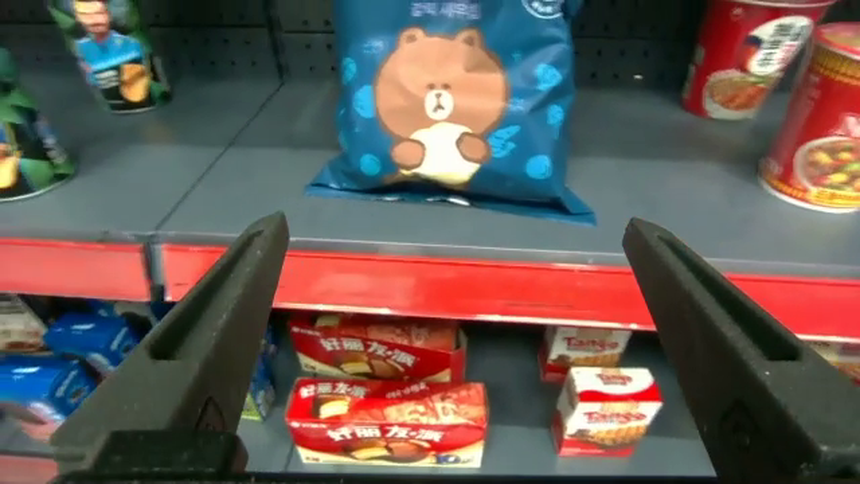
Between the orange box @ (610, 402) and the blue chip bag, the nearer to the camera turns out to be the blue chip bag.
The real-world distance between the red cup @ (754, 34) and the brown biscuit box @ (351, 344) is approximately 56.7cm.
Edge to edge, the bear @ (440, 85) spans 8.5cm.
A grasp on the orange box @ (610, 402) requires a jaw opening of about 11.8cm.
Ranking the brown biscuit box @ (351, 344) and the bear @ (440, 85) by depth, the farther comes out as the brown biscuit box.
